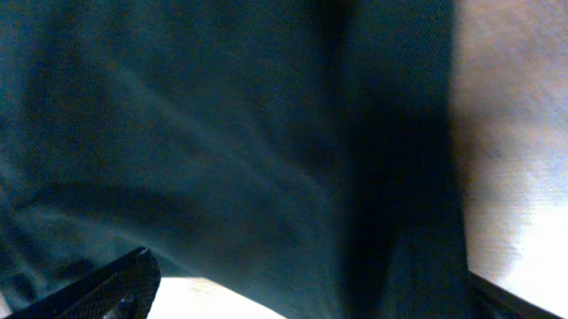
### Is the black fabric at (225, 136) right of the gripper or left of it? Reply in plain English.
In this image, the black fabric sits on the gripper's left.

### Report the distance the black fabric lies ahead of the fingertips along the gripper's heading. Give it in cm. Reply in plain English.
Along the tool axis, the black fabric sits beyond the tool tip by 5.9 cm.

### in the cam frame, jaws up or down toward the black fabric
Reply in plain English.
For the fingers to point right at the black fabric, the wrist-cam view says move up.

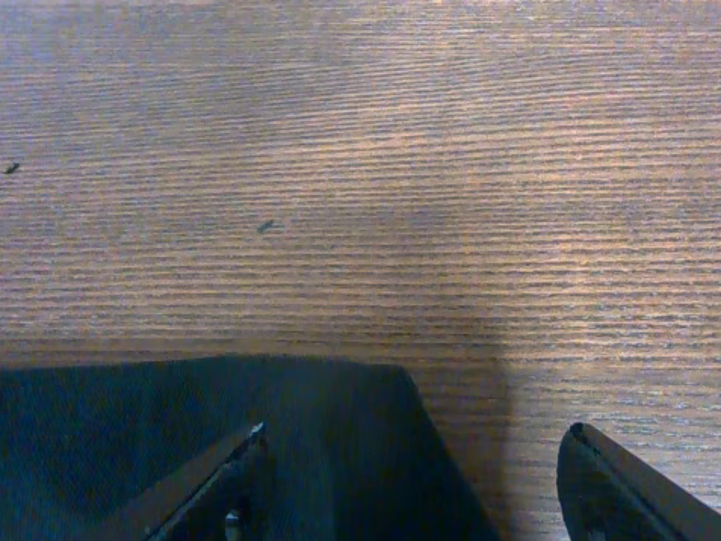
### Is the black fabric at (61, 437) right of the gripper or left of it? Reply in plain English.
In this image, the black fabric at (61, 437) sits on the gripper's left.

### Report the distance the black fabric at (61, 437) lies ahead of the fingertips along the gripper's heading. Give it in cm. Reply in plain English.
Along the tool axis, the black fabric at (61, 437) sits beyond the tool tip by 2.0 cm.

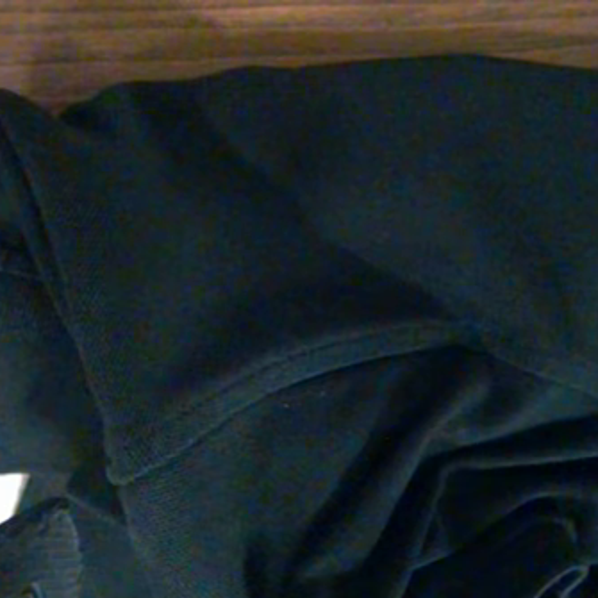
### Is the black fabric at (452, 302) right of the gripper or left of it? Reply in plain English.
In this image, the black fabric at (452, 302) sits on the gripper's right.

### Report the distance the black fabric at (452, 302) lies ahead of the fingertips along the gripper's heading. Give it in cm. Reply in plain English.
Along the tool axis, the black fabric at (452, 302) sits beyond the tool tip by 6.4 cm.

